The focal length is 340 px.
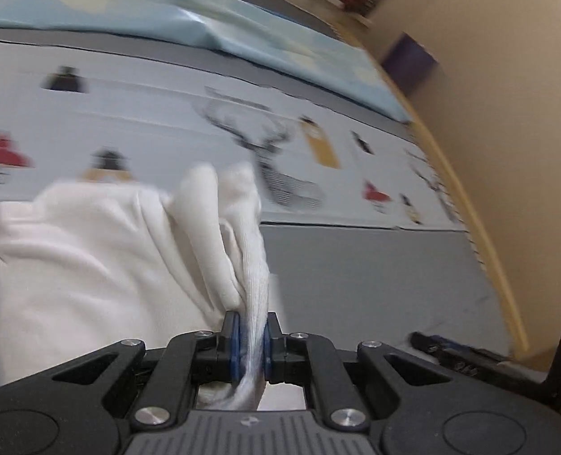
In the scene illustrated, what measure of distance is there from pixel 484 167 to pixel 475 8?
2.515 feet

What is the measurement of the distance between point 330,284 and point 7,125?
0.44 meters

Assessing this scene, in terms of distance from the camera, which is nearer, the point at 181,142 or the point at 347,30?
the point at 181,142

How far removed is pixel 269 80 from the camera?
0.65m

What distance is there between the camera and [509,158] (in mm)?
1056

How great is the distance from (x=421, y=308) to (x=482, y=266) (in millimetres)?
439

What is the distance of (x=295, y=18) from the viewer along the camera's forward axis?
1.06 metres

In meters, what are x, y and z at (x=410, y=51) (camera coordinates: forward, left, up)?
(1.232, -0.578, 0.763)

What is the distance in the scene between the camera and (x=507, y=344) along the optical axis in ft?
2.28

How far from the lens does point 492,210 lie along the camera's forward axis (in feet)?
3.65

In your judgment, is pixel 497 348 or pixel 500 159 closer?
pixel 497 348

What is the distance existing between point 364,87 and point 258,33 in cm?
37.8

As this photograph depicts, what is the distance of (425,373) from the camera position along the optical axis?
0.263 feet

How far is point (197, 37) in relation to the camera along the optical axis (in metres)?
0.55

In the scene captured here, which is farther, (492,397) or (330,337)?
(330,337)

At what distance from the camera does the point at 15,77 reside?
0.30m

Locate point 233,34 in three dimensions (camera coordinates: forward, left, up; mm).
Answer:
(643, 95, 426)
